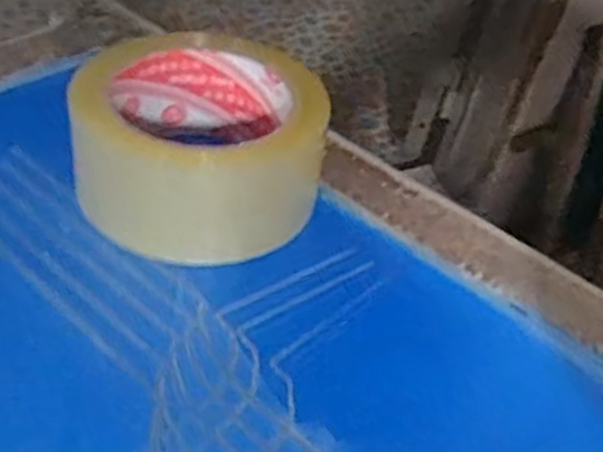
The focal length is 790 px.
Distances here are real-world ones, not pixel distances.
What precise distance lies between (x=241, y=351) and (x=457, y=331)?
0.085m

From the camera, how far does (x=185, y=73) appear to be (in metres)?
0.358

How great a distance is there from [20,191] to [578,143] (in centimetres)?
98.1

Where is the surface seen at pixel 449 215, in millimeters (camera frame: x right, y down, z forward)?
(66, -5, 357)

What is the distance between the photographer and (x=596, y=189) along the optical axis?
1192 millimetres

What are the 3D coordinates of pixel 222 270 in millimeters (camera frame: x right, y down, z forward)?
(-32, 18, 314)

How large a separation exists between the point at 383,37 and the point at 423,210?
124.5 cm

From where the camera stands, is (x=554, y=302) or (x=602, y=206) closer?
(x=554, y=302)

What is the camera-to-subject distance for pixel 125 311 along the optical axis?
0.298 m

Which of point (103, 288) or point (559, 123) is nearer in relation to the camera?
point (103, 288)

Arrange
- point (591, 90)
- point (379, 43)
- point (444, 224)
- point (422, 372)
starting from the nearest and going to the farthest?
point (422, 372) < point (444, 224) < point (591, 90) < point (379, 43)

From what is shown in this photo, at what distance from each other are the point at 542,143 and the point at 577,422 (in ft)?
3.029

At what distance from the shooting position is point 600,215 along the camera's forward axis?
1.203 metres

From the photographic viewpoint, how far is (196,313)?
11.75 inches

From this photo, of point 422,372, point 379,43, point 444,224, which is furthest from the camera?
point 379,43

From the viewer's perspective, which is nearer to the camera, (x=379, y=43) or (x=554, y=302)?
(x=554, y=302)

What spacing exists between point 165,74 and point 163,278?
98mm

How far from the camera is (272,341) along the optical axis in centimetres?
29.2

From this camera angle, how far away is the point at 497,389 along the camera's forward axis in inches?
11.59

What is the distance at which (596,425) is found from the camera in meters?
0.284

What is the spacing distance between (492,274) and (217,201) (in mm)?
119

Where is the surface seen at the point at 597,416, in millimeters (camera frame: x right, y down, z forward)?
(106, 68, 286)

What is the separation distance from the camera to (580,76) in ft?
3.590
